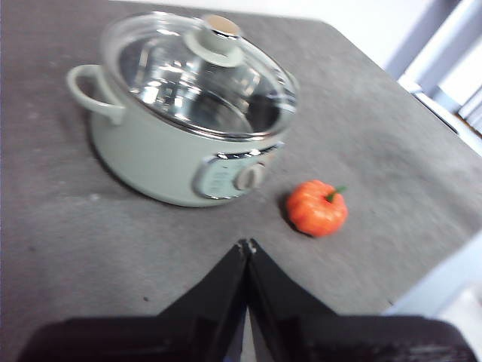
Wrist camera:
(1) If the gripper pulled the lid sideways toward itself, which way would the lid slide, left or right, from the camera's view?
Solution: right
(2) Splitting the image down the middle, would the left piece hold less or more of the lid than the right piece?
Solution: more
